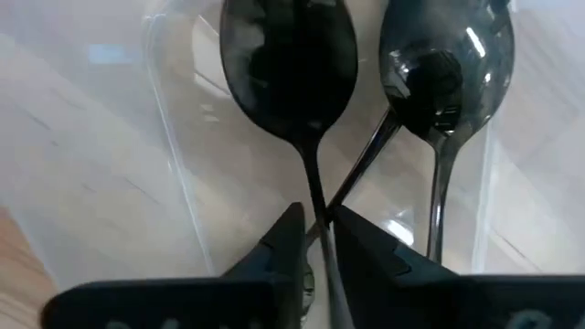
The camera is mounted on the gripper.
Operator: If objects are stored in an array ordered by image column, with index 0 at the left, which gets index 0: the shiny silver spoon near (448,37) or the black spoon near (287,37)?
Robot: the black spoon
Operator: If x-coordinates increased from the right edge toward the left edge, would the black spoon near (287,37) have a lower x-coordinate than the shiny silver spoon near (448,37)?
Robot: no
